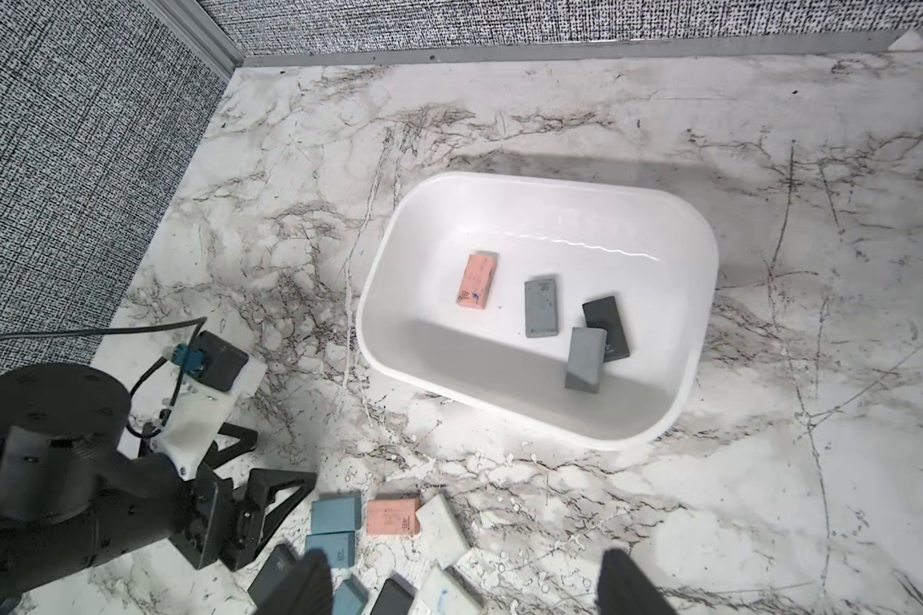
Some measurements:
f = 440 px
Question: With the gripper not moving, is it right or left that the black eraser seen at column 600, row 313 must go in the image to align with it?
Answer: left

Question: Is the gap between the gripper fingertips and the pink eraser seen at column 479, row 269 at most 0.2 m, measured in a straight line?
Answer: no

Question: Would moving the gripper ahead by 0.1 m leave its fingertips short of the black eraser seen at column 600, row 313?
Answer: yes

